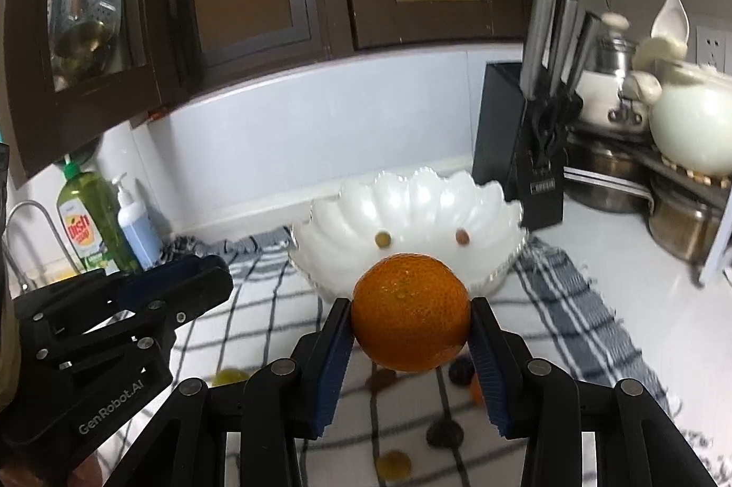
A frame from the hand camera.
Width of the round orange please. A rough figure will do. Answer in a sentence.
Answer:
I'd put it at 4 cm.
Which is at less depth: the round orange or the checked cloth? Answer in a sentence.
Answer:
The round orange is in front.
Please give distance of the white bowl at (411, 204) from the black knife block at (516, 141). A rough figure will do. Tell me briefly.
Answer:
Just about 19 cm.
